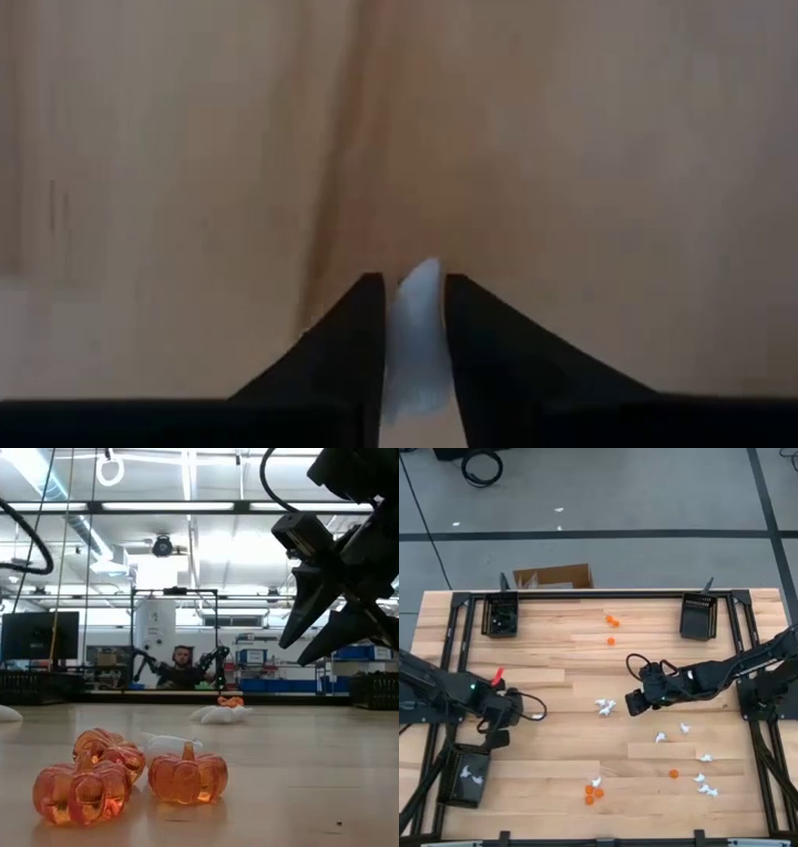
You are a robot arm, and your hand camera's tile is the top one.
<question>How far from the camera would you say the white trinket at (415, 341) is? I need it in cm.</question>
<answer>10.7 centimeters</answer>
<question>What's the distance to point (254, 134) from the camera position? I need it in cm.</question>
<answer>10.6 centimeters</answer>
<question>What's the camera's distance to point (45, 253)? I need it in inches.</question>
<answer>4.3 inches</answer>
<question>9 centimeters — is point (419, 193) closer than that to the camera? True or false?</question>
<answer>False</answer>
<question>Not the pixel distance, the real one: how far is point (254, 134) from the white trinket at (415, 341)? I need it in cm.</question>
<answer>5.6 centimeters</answer>
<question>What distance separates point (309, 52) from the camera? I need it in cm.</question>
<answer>10.3 centimeters</answer>
